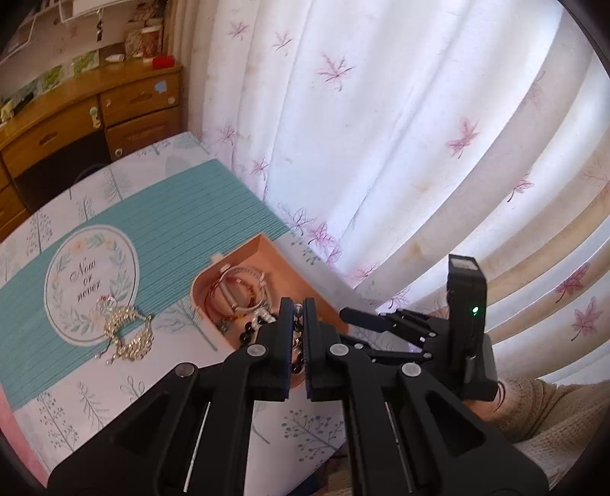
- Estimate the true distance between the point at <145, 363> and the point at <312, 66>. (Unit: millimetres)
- 493 mm
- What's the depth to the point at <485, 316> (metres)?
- 0.116 m
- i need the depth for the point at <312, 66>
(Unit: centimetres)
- 30.2 cm
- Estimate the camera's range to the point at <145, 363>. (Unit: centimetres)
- 21.8 cm
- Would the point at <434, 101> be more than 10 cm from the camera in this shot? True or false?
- true
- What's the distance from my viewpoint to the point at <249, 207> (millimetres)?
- 404 mm
